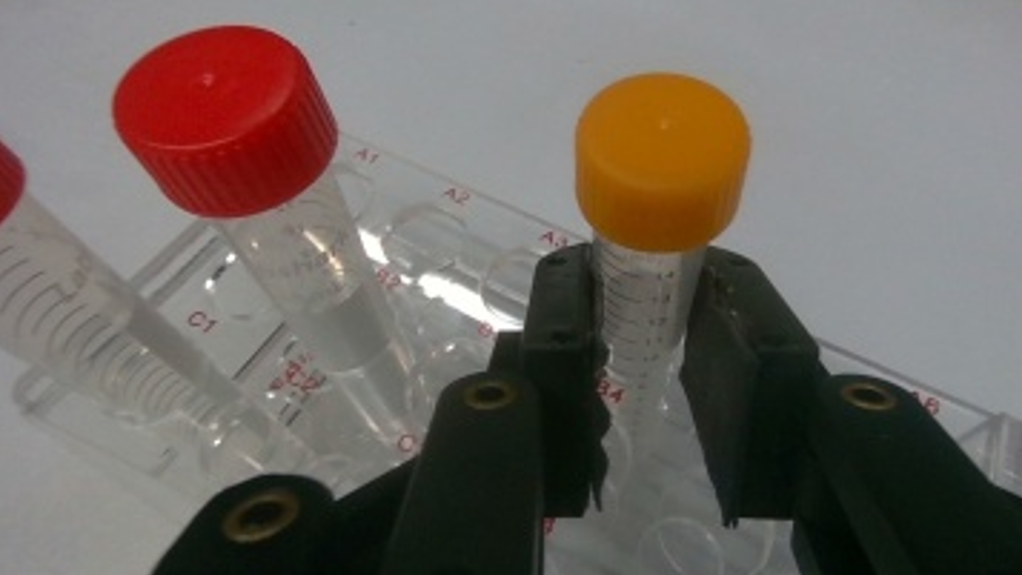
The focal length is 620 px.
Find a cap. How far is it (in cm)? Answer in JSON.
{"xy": [224, 124], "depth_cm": 6.4}
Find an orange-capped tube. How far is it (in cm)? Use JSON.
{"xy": [662, 130], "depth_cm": 5.9}
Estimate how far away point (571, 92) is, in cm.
25.3
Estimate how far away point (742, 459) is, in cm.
7.7
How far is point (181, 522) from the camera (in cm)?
16.0
